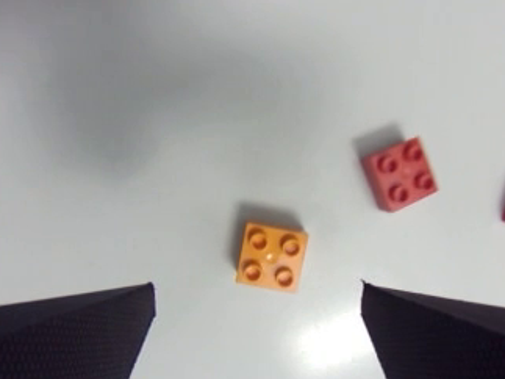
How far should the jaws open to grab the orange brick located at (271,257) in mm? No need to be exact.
31
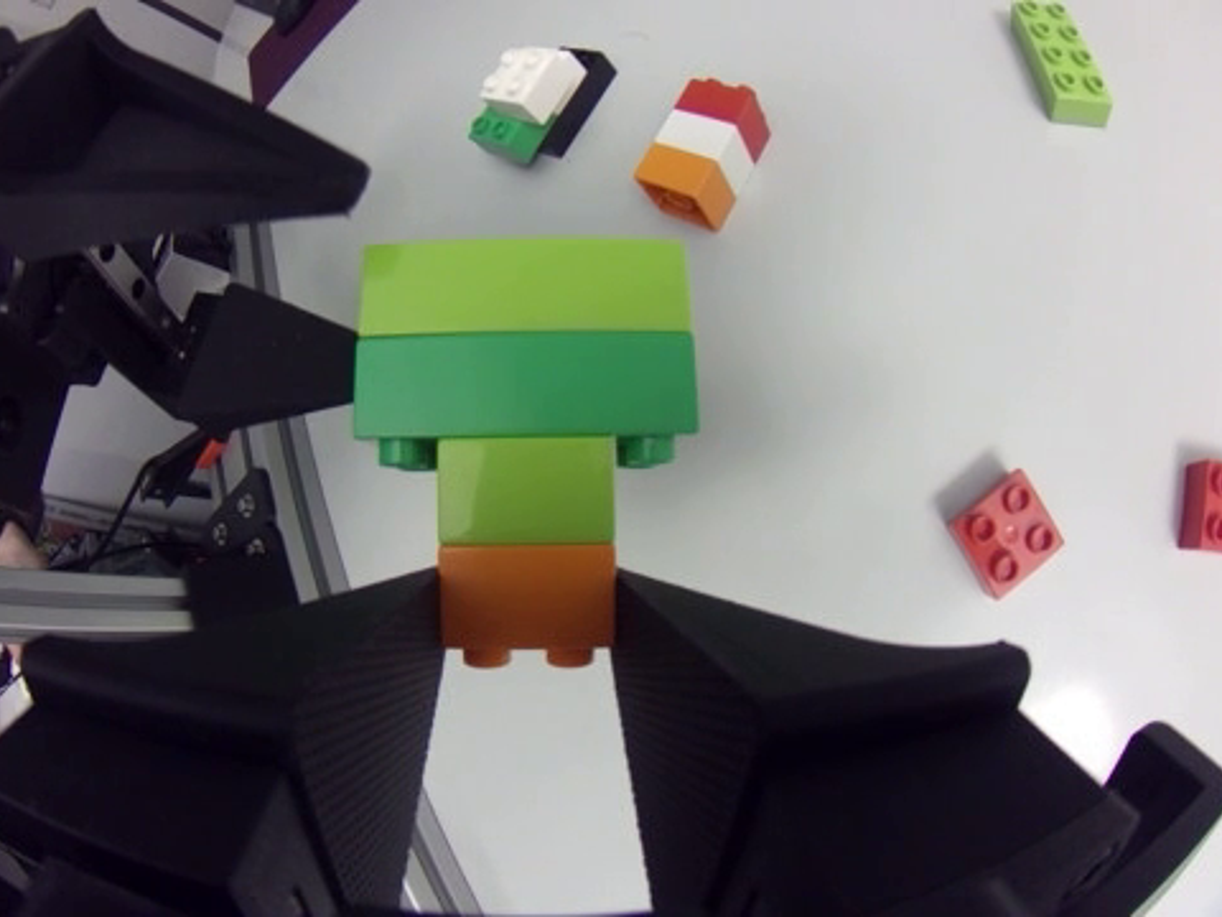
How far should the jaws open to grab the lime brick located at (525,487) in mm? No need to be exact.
18
